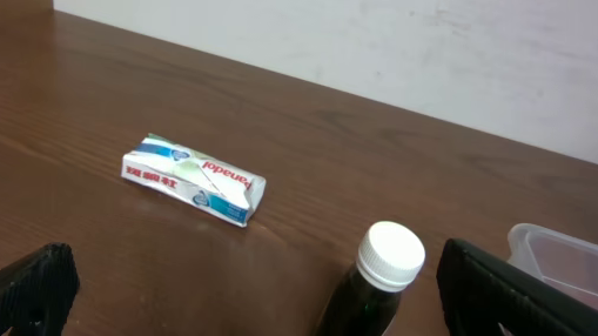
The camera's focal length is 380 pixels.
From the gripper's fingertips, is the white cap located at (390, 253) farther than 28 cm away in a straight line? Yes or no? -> no
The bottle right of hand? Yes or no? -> yes
